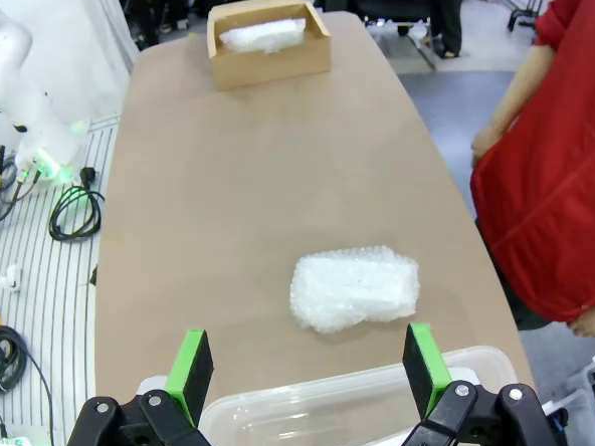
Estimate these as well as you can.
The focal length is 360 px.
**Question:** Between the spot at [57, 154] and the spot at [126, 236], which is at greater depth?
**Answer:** the spot at [57, 154]

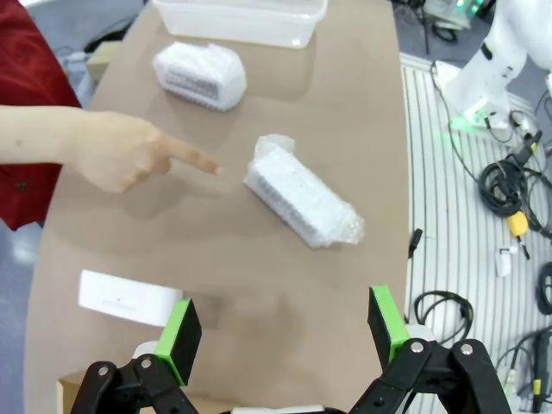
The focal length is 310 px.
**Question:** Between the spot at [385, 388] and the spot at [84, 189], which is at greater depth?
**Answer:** the spot at [84, 189]

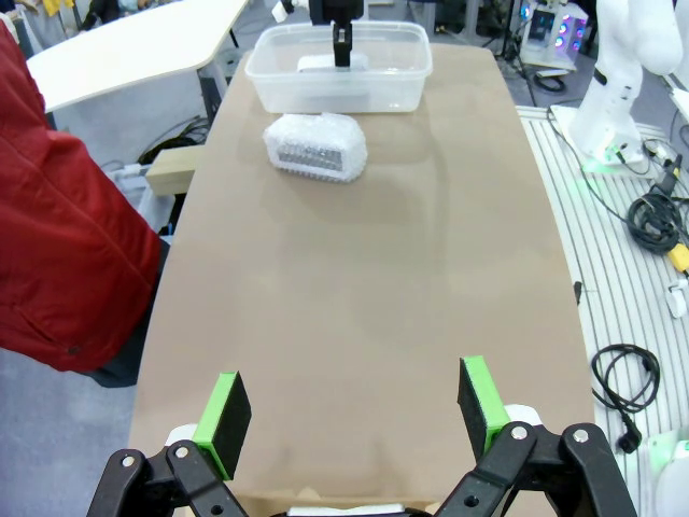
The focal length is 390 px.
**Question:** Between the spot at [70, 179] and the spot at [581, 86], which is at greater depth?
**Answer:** the spot at [581, 86]

